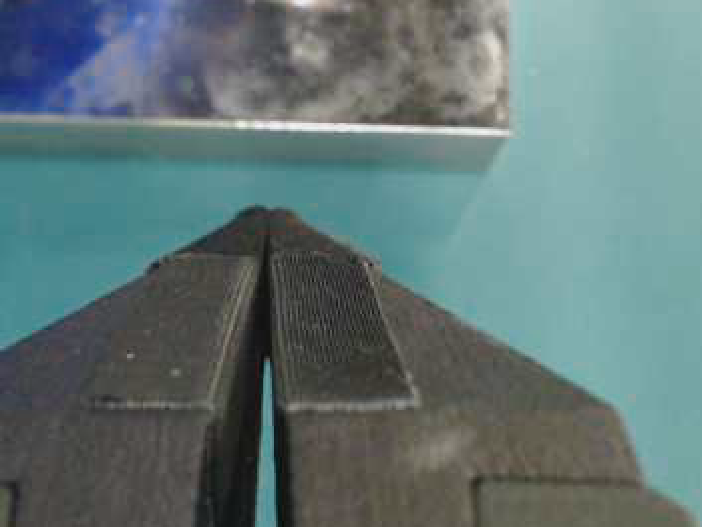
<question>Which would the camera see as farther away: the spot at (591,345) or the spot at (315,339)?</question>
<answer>the spot at (591,345)</answer>
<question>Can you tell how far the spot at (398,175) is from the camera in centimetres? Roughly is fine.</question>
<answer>about 27 cm</answer>
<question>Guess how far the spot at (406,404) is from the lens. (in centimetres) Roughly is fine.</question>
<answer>about 9 cm</answer>
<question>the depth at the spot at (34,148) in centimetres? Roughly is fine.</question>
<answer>about 26 cm</answer>
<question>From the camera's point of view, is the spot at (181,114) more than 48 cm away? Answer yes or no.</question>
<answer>no</answer>
